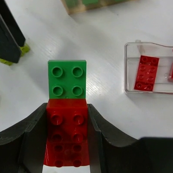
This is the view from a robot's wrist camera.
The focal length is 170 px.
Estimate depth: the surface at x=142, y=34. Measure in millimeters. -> approximately 334 mm
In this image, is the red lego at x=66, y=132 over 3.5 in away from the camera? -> yes
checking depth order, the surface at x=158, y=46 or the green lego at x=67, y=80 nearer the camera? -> the green lego at x=67, y=80
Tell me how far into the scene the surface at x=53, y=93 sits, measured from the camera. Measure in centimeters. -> approximately 13.7 cm
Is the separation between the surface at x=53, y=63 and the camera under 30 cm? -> yes
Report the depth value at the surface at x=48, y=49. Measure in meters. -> approximately 0.358 m
